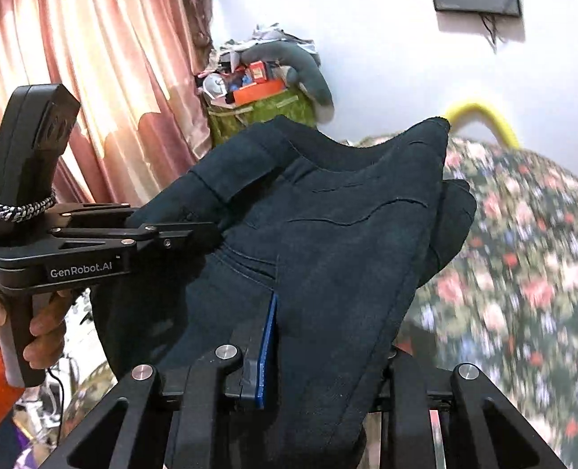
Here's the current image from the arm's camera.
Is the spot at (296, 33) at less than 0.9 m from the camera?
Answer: Nope
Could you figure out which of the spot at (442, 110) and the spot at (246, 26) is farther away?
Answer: The spot at (246, 26)
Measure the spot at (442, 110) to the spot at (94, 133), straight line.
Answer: 1.84 m
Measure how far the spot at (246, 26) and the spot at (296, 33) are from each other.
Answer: 0.44 m
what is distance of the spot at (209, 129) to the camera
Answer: 1.71 m
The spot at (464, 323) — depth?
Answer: 0.26 m
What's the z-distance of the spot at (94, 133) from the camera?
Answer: 1.18 m
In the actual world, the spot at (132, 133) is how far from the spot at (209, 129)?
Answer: 0.54 m
